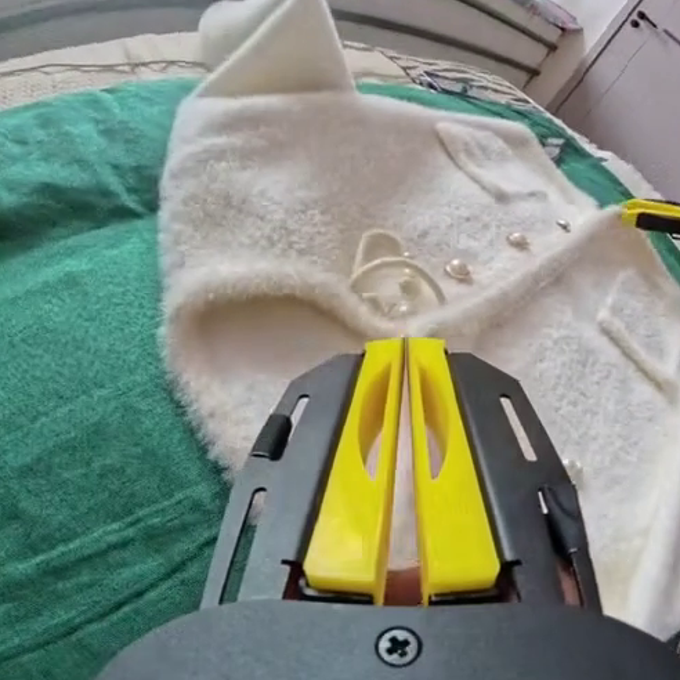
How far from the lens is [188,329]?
0.233 metres

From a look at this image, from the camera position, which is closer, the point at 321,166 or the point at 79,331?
the point at 79,331

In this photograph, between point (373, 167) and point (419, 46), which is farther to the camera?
point (419, 46)

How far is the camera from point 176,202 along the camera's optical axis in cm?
26.5

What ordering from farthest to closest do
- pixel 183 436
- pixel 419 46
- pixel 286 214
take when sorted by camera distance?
1. pixel 419 46
2. pixel 286 214
3. pixel 183 436

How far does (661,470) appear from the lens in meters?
0.291

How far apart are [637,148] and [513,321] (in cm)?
241.7

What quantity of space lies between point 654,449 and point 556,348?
0.523 feet

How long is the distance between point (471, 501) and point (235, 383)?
7.15 inches

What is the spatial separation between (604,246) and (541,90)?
239.2 cm

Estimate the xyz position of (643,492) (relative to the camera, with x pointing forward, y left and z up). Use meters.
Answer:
(0.272, -0.279, -0.146)

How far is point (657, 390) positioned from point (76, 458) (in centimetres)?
55.0

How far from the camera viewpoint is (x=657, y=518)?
0.244 metres

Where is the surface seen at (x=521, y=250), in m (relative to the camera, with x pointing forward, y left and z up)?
(0.405, -0.205, 0.105)

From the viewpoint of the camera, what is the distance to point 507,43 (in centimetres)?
169.4

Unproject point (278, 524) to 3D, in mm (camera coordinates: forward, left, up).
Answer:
(71, 13, -36)

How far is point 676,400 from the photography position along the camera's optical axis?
0.354 metres

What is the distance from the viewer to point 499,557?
0.060m

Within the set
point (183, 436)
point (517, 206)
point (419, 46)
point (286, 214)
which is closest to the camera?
point (183, 436)

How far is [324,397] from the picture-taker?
100mm

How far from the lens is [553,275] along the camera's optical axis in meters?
0.399

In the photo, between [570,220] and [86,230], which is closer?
[86,230]

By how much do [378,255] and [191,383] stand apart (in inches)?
7.47
